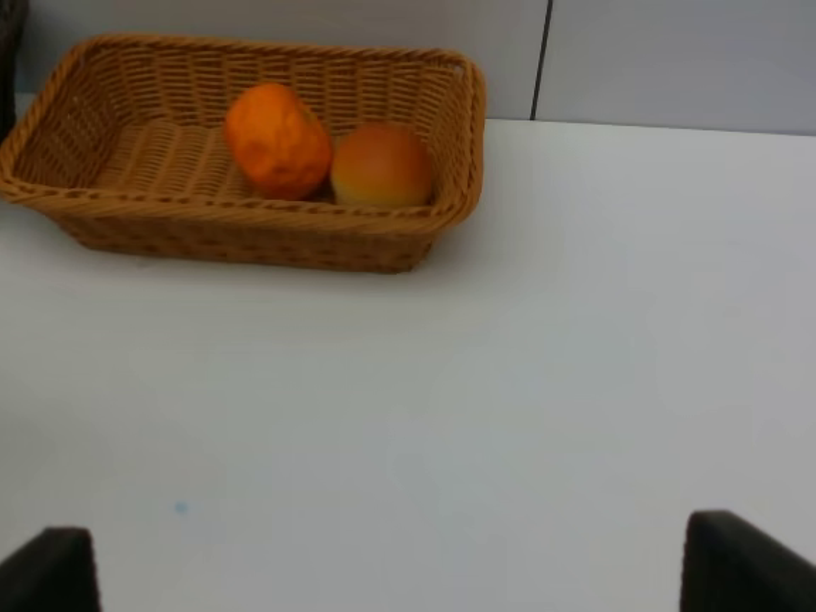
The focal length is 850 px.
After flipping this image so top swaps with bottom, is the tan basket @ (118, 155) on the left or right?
Left
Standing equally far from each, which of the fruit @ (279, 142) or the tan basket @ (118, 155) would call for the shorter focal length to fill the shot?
The tan basket
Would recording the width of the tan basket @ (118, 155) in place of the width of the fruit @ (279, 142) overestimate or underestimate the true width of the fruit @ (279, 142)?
Overestimate
